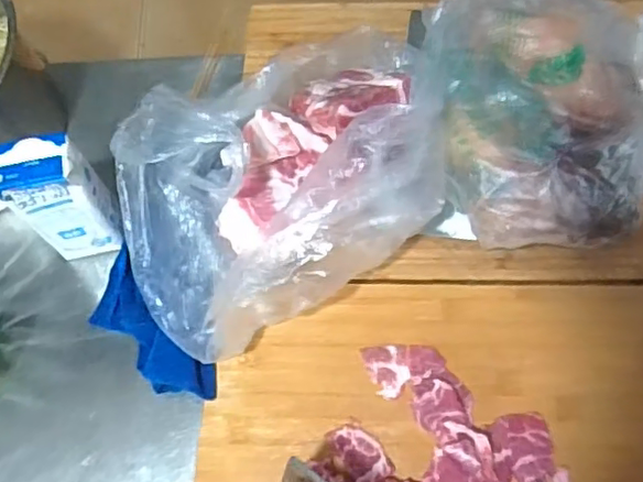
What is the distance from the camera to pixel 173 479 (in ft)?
1.639

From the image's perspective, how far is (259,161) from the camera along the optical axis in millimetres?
528

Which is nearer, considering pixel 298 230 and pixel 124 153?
pixel 298 230

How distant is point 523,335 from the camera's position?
1.687 feet

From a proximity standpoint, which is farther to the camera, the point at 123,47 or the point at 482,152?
the point at 123,47

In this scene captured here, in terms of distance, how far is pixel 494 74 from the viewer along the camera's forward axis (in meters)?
0.513

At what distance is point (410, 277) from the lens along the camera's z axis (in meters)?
0.546

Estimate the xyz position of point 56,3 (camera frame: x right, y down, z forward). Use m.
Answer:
(-0.824, -0.740, 2.088)

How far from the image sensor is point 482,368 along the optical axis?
506 mm

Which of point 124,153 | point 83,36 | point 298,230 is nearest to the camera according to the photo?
point 298,230

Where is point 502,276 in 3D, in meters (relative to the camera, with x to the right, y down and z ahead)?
(0.151, 0.030, 0.544)

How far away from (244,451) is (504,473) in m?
0.188

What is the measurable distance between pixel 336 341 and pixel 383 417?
70 millimetres

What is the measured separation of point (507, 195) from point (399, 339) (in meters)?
0.139

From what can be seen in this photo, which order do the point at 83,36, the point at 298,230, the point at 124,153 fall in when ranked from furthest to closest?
the point at 83,36 > the point at 124,153 > the point at 298,230

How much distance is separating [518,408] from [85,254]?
0.394 metres

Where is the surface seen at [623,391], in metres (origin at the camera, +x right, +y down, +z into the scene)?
(0.226, 0.112, 0.486)

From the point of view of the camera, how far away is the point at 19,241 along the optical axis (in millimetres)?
610

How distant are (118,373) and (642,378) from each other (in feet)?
1.362

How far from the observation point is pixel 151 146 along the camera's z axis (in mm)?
500

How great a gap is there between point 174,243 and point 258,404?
141 mm

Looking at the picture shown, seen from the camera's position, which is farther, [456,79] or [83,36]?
[83,36]

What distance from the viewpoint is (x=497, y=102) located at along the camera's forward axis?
51.4cm
